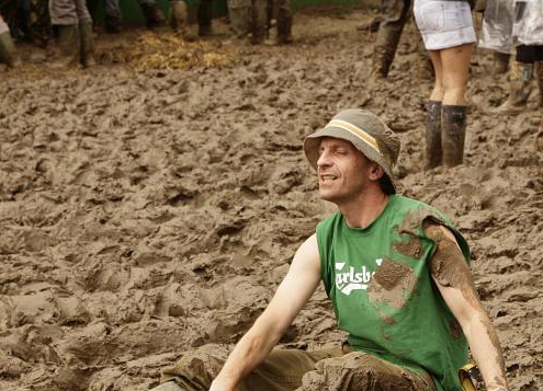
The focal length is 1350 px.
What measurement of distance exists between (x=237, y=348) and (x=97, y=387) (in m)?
1.04

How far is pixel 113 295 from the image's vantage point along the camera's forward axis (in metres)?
5.93

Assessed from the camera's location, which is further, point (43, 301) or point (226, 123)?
point (226, 123)

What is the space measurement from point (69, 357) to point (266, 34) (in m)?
9.03

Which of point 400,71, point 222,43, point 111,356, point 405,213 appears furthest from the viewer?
point 222,43

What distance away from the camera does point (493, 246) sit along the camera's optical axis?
6.42m

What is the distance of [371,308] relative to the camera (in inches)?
157

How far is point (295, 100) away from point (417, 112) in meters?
1.03

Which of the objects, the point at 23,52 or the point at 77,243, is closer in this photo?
the point at 77,243

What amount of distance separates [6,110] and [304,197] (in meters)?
3.57

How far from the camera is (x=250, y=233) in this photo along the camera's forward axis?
22.1 ft

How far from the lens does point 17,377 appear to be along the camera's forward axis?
4998 millimetres

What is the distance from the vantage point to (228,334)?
5.41m

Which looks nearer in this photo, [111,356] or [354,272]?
[354,272]

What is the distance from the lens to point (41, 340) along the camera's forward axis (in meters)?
5.38

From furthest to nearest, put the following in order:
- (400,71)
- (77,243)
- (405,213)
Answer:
(400,71) > (77,243) > (405,213)

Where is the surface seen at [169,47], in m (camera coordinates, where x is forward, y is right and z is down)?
(13.20, -1.00, -1.46)

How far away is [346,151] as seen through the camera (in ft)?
13.0

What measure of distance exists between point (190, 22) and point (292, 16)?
1.17 m

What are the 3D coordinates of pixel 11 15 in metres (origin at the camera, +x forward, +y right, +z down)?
(13.43, -2.62, -1.81)

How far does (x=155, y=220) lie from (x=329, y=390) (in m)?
3.38

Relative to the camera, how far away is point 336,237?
13.3ft

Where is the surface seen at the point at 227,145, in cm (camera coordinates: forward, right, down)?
(867, -28, -32)
